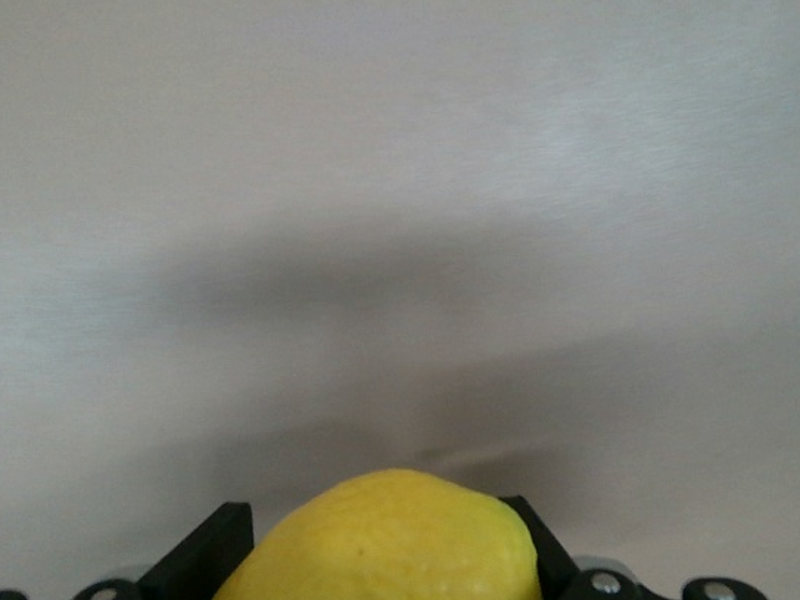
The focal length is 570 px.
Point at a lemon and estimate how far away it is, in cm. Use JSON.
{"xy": [404, 560], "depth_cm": 11.3}
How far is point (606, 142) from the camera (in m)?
0.176
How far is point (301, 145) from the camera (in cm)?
18.6
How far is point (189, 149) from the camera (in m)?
0.190
